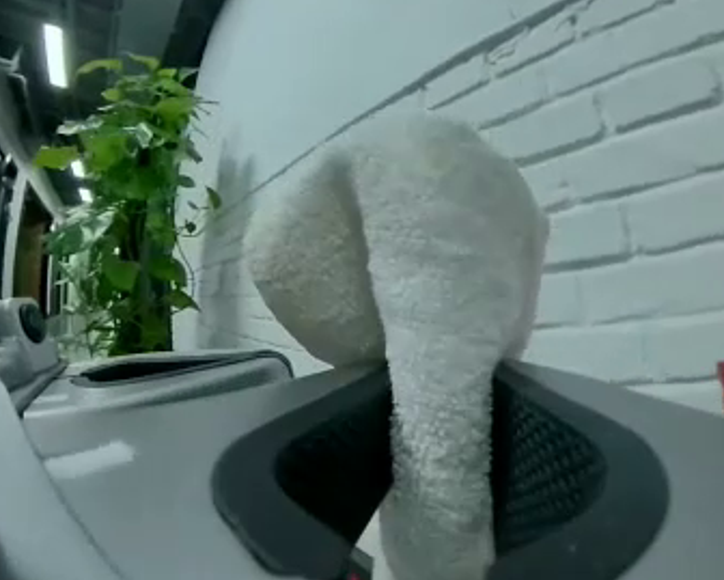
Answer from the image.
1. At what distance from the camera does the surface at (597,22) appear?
The camera is 8.1 in from the surface at (597,22).
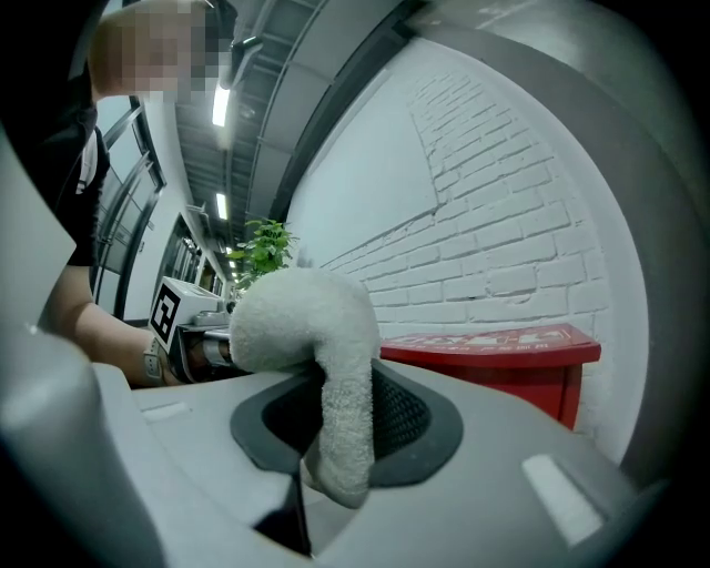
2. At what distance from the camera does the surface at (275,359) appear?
The camera is 3.4 in from the surface at (275,359).
